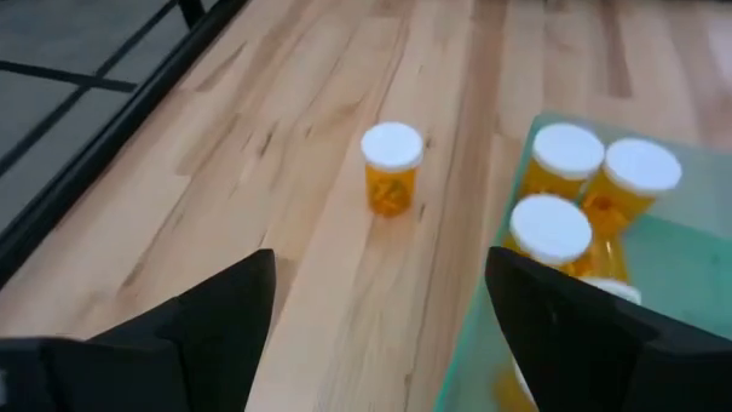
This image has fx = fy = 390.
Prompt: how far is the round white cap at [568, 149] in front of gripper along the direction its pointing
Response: About 6.6 in

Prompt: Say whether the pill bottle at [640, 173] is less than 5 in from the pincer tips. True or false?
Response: False

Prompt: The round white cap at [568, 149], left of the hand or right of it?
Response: Right

